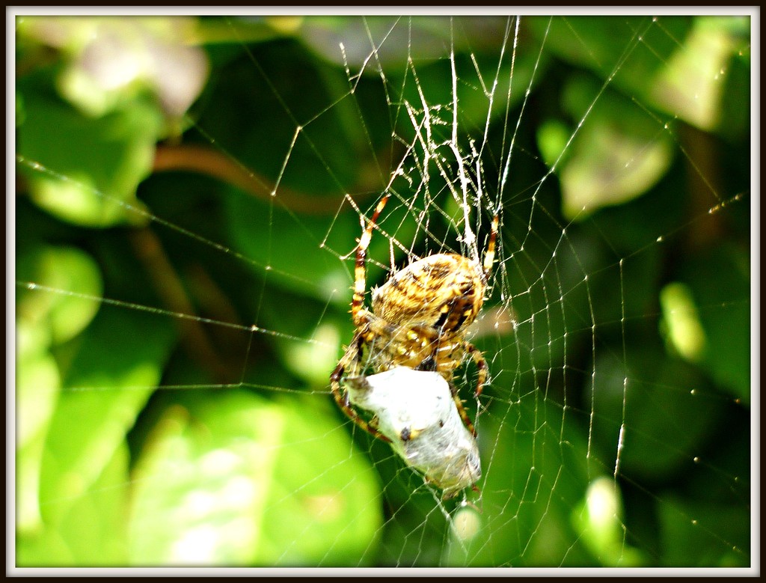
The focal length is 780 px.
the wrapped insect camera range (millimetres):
71
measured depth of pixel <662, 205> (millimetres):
98
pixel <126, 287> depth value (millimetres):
88
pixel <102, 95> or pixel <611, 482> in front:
pixel <102, 95>
